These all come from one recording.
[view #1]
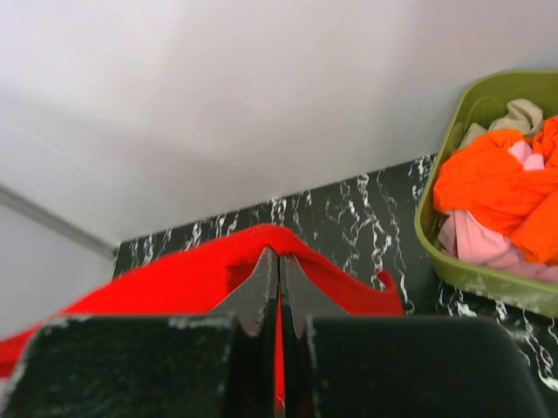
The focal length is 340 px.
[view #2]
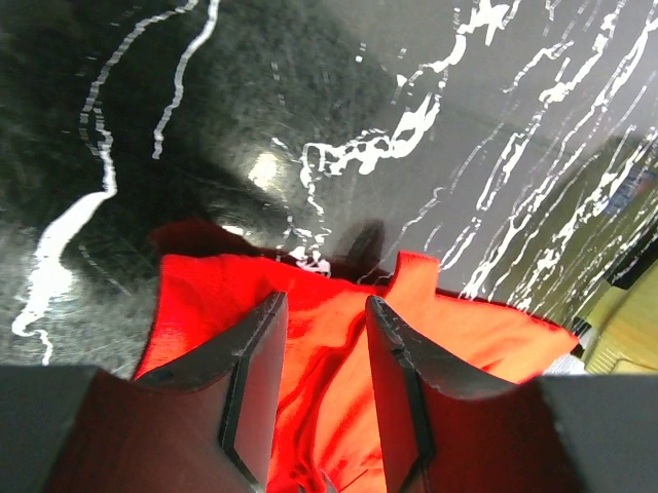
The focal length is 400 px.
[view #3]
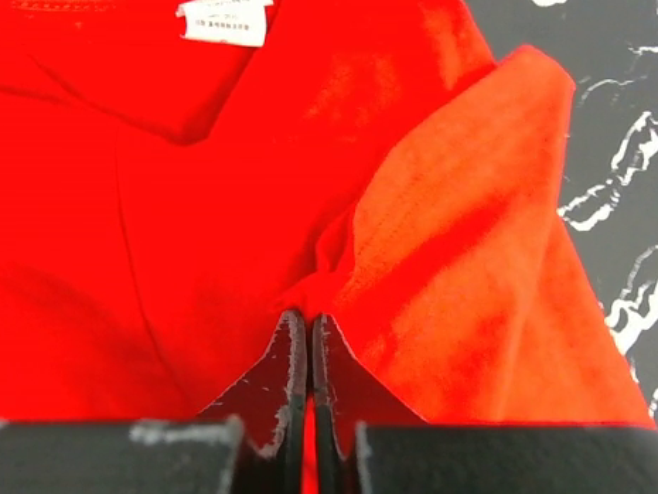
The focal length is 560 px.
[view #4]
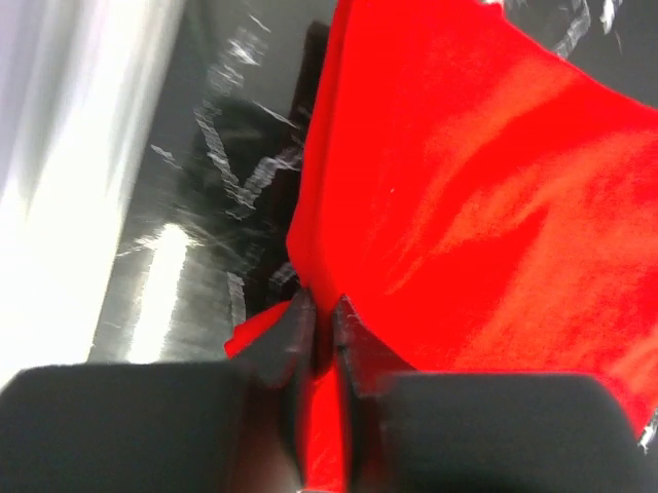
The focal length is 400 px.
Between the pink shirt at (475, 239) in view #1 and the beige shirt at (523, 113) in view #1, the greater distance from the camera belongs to the beige shirt.
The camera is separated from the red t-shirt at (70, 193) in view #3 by 5.4 in.
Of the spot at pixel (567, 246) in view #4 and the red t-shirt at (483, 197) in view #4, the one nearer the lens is the red t-shirt at (483, 197) in view #4.
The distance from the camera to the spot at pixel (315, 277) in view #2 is 6.4 in.
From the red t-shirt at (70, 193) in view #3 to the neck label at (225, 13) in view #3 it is 2.7 in.
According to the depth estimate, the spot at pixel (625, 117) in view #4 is 7.7 in from the camera.
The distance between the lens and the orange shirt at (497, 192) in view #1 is 19.1 in.
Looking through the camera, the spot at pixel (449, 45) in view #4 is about 6.4 in away.
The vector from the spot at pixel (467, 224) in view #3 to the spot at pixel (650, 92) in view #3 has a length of 6.2 in.
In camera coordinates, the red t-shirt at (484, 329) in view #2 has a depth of 12.5 in.
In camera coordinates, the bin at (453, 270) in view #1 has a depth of 19.1 in.
